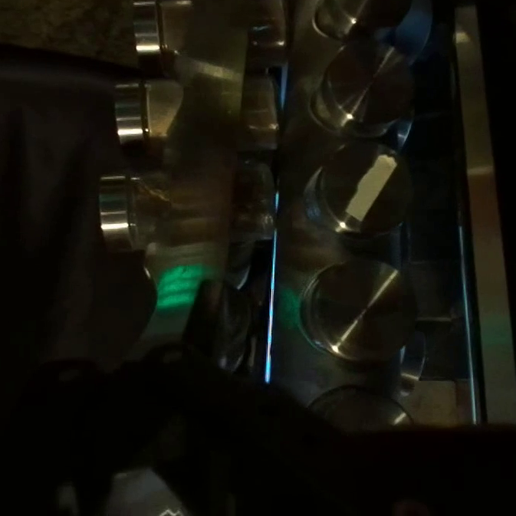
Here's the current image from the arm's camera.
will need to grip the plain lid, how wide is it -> 0.049 meters
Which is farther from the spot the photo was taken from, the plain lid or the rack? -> The rack
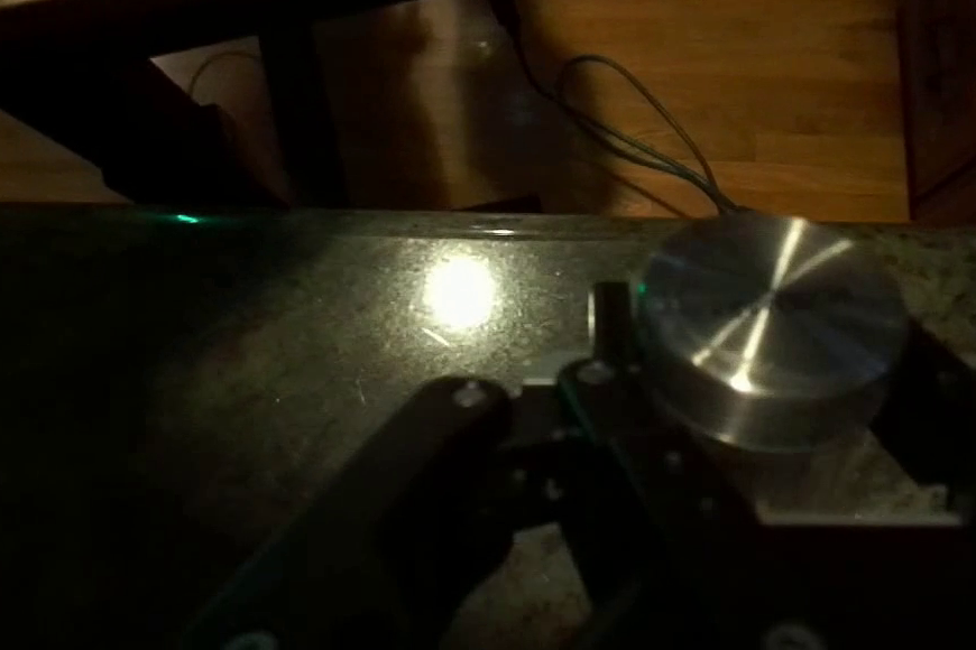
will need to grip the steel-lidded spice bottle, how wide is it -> 0.044 meters
